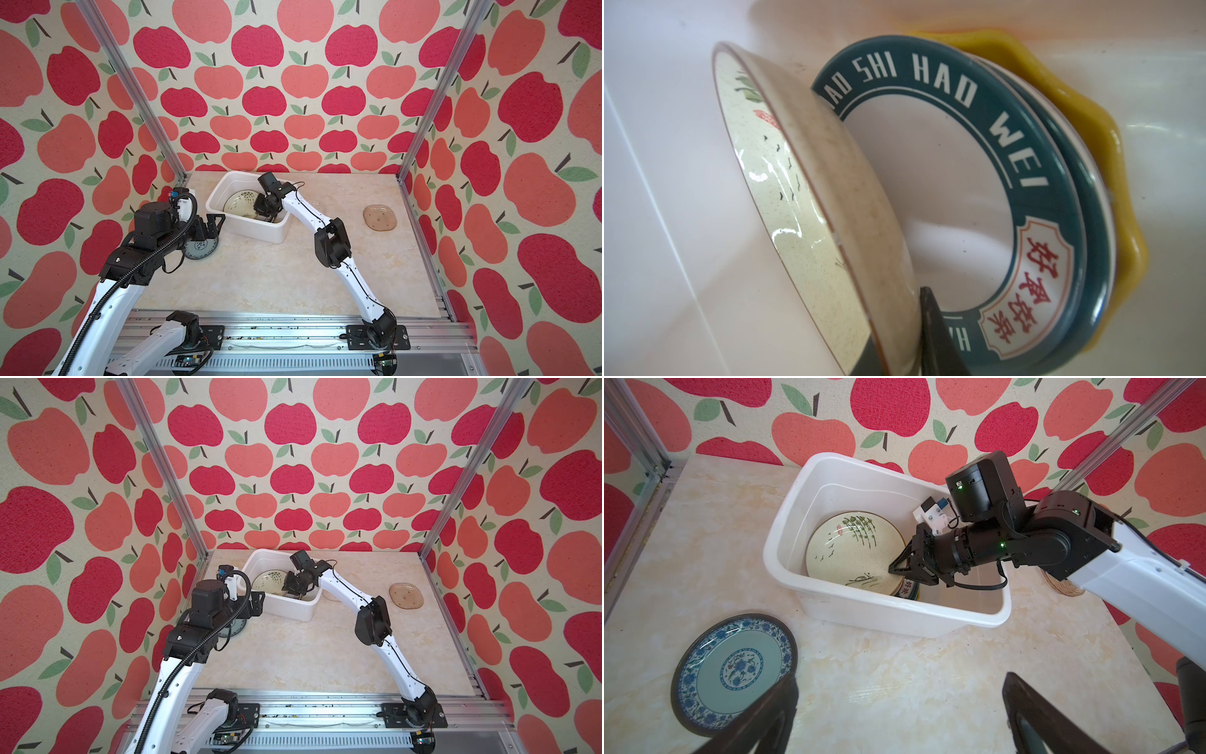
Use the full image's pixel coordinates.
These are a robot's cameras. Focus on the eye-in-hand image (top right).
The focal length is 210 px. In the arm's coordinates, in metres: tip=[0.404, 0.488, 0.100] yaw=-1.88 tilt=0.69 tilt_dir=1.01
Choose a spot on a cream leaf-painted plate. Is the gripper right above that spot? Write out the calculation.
Cream leaf-painted plate: pixel (786, 195)
Spot straight below the gripper: (941, 259)
Error right in the image ≈ -0.117 m
Error up in the image ≈ 0.017 m
Image right, in the arm's axes = (cos(yaw), sin(yaw)) = (cos(-1.88), sin(-1.88)) = (-0.304, -0.953)
Image up, in the arm's axes = (-sin(yaw), cos(yaw)) = (0.953, -0.304)
Move = error right * image right + error up * image up = -0.117 * (-0.304, -0.953) + 0.017 * (0.953, -0.304) = (0.052, 0.106) m
Target = tip + move = (0.404, 0.488) + (0.052, 0.106) = (0.456, 0.594) m
Length of the move = sqrt(0.052^2 + 0.106^2) = 0.118 m
Lined up (within 0.02 m)? 0.118 >= 0.02, so no
